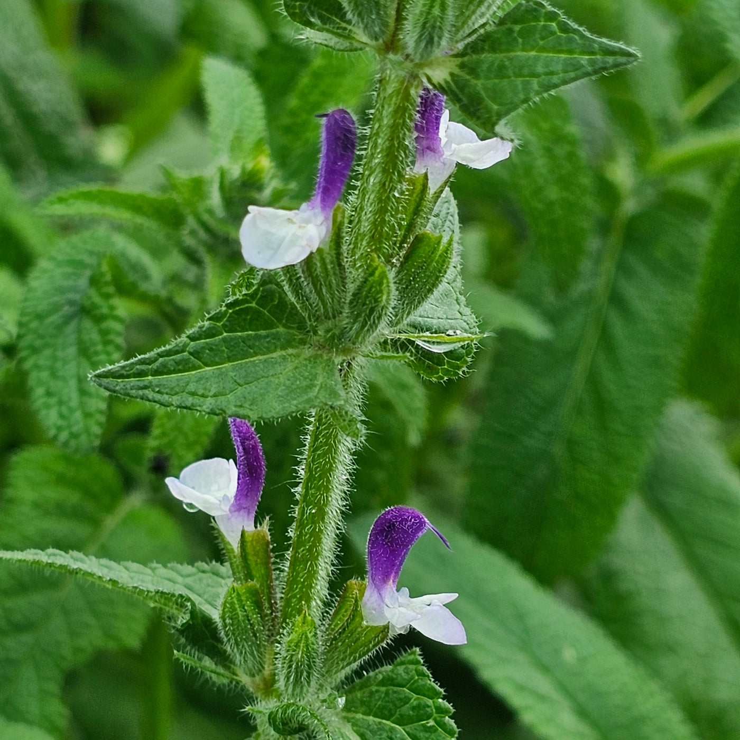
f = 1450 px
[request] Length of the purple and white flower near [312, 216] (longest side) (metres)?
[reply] Roughly 0.014 m
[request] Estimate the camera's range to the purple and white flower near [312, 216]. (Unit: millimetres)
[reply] Roughly 123 mm
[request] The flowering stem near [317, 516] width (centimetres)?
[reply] Roughly 0.4 cm
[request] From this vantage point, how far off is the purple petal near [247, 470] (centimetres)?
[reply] Roughly 13.6 cm
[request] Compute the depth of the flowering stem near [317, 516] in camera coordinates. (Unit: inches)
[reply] Roughly 5.2 in
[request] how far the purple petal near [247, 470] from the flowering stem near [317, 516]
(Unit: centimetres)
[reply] Roughly 0.8 cm
